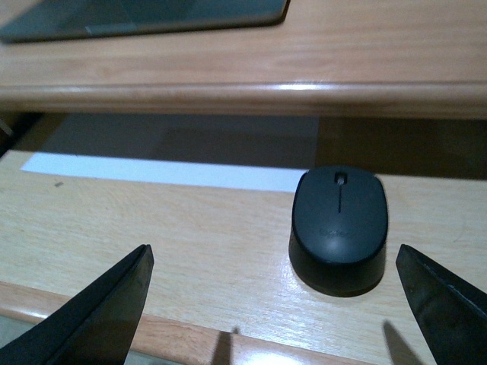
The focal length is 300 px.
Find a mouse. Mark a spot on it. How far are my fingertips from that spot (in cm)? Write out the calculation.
Where the fingertips would meet: at (267, 254), depth: about 10.0 cm
Mouse: at (340, 218), depth: about 18.0 cm
Ahead = object depth - fingertip depth = 18.0 - 10.0 = 8.0 cm
Right of the fingertips: about 5.0 cm
Down from the fingertips: about -0.3 cm
Distance = sqrt(ahead^2 + right^2 + down^2) = sqrt(8.0^2 + 5.0^2 + (-0.3)^2) = 9.4 cm
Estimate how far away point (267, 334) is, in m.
0.171
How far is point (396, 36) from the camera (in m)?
0.193
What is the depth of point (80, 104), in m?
0.231
